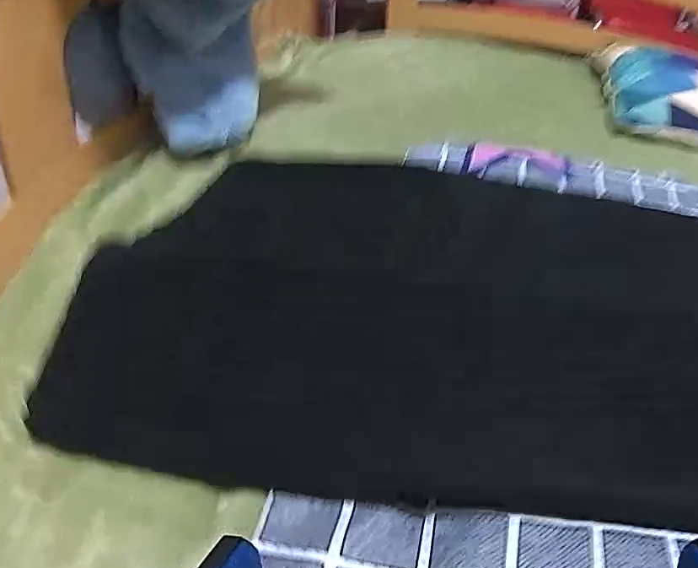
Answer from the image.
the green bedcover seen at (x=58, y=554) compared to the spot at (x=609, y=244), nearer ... the green bedcover seen at (x=58, y=554)
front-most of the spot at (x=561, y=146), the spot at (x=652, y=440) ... the spot at (x=652, y=440)
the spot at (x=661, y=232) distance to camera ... 42.4 cm
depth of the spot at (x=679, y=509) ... 20.9 cm
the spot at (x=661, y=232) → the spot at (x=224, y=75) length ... 53.8 cm
